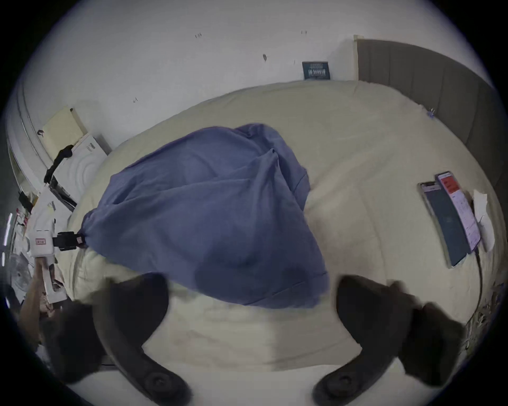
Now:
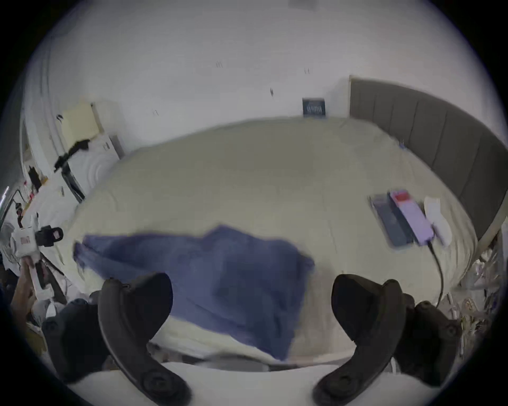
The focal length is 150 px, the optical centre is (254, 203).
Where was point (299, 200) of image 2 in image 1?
[325, 197]
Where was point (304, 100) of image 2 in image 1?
[304, 63]
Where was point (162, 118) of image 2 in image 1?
[144, 106]
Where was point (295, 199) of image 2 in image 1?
[319, 196]
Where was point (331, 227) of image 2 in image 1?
[381, 246]
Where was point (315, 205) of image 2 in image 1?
[352, 206]
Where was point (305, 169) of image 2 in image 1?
[325, 143]
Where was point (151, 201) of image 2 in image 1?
hidden
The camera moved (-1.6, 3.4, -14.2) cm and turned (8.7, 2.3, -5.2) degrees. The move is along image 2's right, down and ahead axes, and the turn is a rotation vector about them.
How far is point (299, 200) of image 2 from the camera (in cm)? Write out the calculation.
Same point in image 1: (325, 197)
Lens distortion: too large to triangulate
Estimated depth ~ 32.6 cm
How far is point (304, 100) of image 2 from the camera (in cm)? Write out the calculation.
Same point in image 1: (304, 63)
Lens distortion: too large to triangulate
Estimated depth ~ 89.1 cm
